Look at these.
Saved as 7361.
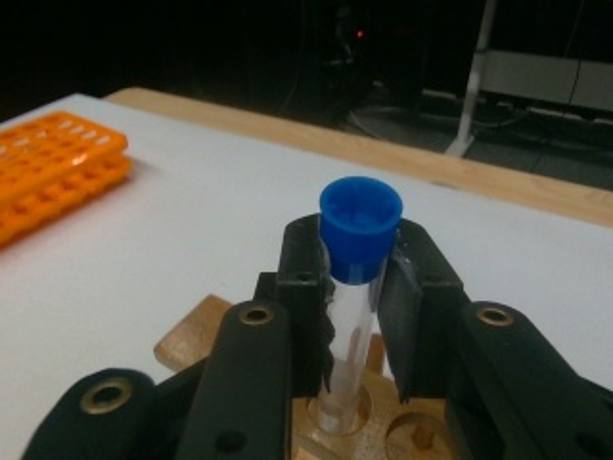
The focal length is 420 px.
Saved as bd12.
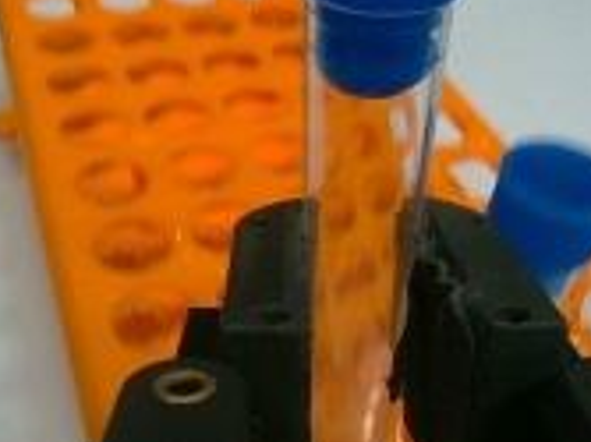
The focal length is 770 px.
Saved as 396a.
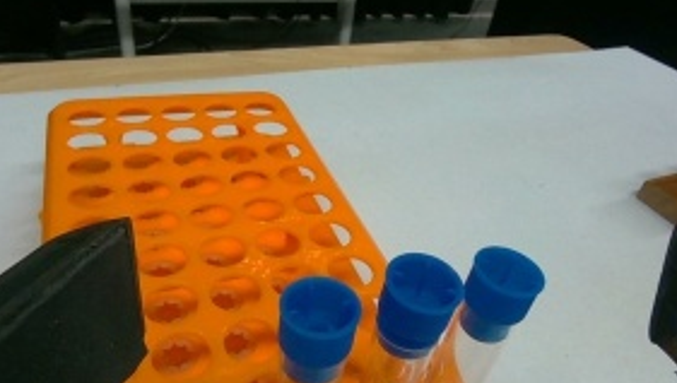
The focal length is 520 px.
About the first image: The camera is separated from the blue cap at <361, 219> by 8 cm.
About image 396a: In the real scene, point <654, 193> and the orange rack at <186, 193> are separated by 32 cm, point to point.
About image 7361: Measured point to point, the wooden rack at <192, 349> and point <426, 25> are 165 cm apart.
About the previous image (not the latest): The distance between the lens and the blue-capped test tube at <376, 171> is 7 cm.
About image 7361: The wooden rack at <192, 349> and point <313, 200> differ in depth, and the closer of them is the wooden rack at <192, 349>.
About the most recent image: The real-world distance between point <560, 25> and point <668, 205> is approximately 120 cm.
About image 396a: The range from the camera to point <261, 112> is 31 cm.
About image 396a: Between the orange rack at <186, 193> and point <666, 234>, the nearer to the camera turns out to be the orange rack at <186, 193>.
